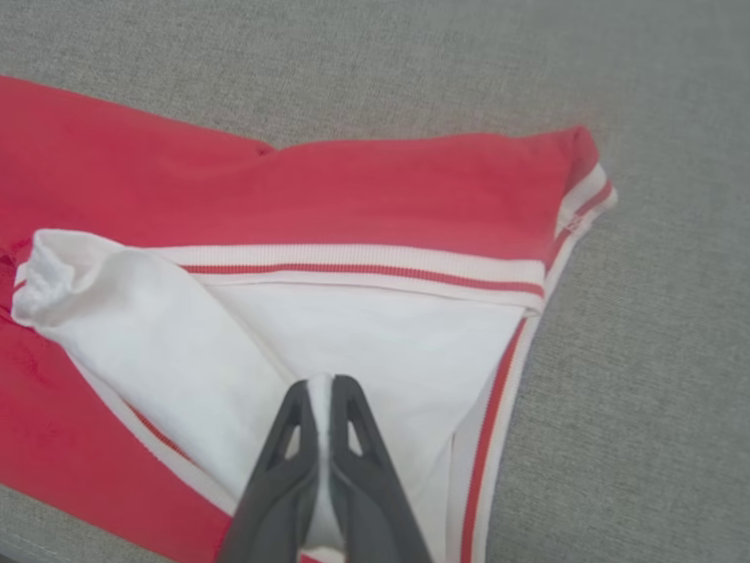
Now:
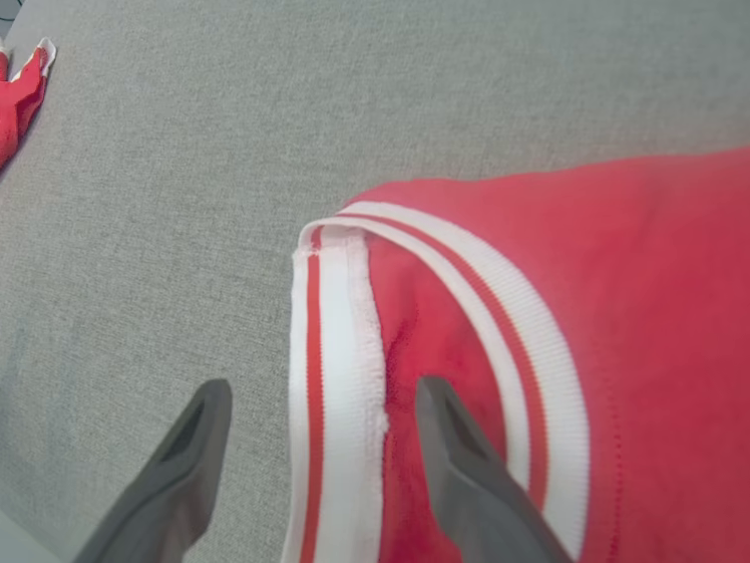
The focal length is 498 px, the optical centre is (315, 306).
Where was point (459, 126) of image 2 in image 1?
[129, 19]
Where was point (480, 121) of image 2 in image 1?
[143, 18]
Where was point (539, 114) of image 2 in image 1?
[180, 20]
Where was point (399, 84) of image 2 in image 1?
out of view
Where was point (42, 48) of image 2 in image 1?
out of view
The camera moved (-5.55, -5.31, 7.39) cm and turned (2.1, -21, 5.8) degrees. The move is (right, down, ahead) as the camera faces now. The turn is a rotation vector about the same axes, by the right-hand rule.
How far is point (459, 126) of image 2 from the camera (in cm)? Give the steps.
In image 1: (129, 19)
Lens distortion: small
With the camera's turn undone = (129, 19) rotated by (-2.1, 21, -5.8) degrees = (297, 72)
Shift in x = 297 - 459 = -162 px
Pixels from centre = 297 - 315 = -18 px
Depth = (focal length * move right - pixels from centre * move ahead) / shift = (498 * (-5.55) - (-18) * 7.39) / (-162) = (-2763.9 - (-133.02)) / (-162) = -2630.88 / (-162) = 16.2 cm
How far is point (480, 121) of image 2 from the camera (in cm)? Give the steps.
In image 1: (143, 18)
Lens distortion: small
With the camera's turn undone = (143, 18) rotated by (-2.1, 21, -5.8) degrees = (308, 67)
Shift in x = 308 - 480 = -172 px
Pixels from centre = 308 - 315 = -7 px
Depth = (focal length * move right - pixels from centre * move ahead) / shift = (498 * (-5.55) - (-7) * 7.39) / (-172) = (-2763.9 - (-51.73)) / (-172) = -2712.17 / (-172) = 15.8 cm
